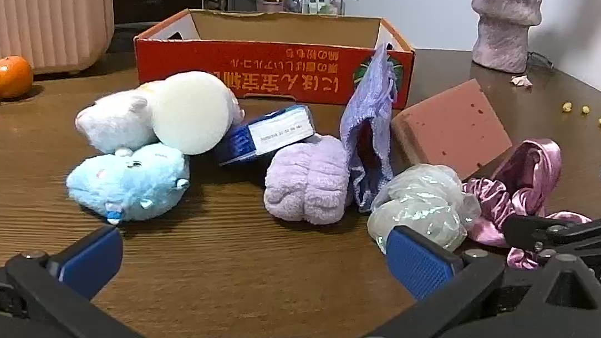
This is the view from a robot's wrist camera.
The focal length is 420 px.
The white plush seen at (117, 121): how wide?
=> 4.3cm
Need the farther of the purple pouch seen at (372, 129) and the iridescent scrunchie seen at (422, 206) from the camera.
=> The purple pouch
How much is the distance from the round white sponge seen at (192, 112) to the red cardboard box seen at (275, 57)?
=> 18.8cm
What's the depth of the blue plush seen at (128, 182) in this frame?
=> 26.0cm
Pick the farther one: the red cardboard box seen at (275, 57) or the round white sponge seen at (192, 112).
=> The red cardboard box
